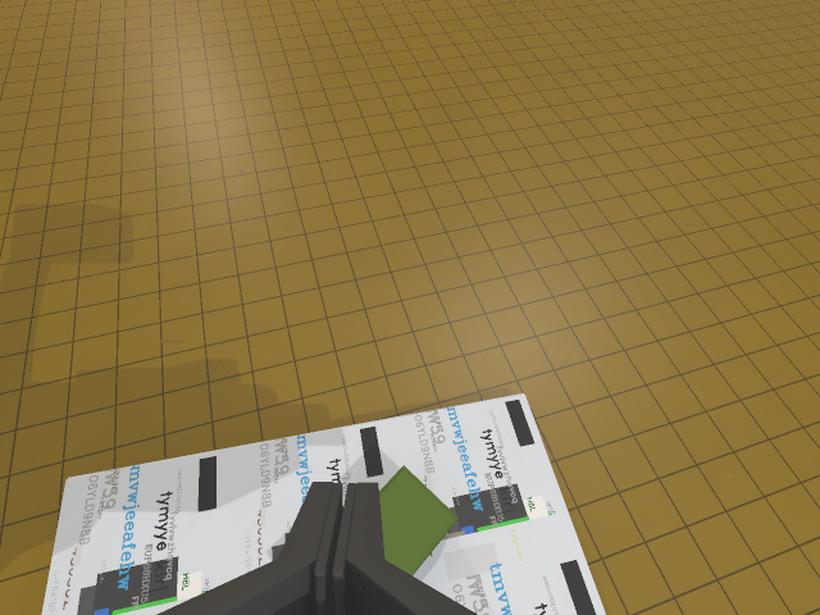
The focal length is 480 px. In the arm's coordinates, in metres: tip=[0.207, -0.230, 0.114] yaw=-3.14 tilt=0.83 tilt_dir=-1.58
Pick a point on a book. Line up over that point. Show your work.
Book: at (260, 490)
Spot straight below the gripper: (358, 564)
Gap right in the image ~ -0.040 m
Gap up in the image ~ 0.027 m
Image right, in the arm's axes = (cos(yaw), sin(yaw)) = (cos(-3.14), sin(-3.14)) = (-1.000, -0.002)
Image up, in the arm's axes = (-sin(yaw), cos(yaw)) = (0.002, -1.000)
Move = gap right * image right + gap up * image up = -0.040 * (-1.000, -0.002) + 0.027 * (0.002, -1.000) = (0.040, -0.027) m
Goal = tip + move = (0.207, -0.230) + (0.040, -0.027) = (0.247, -0.257) m
Distance to move = sqrt(0.040**2 + (-0.027)**2) = 0.048 m
Lined up before the move (within 0.02 m)? 0.048 >= 0.02, so no
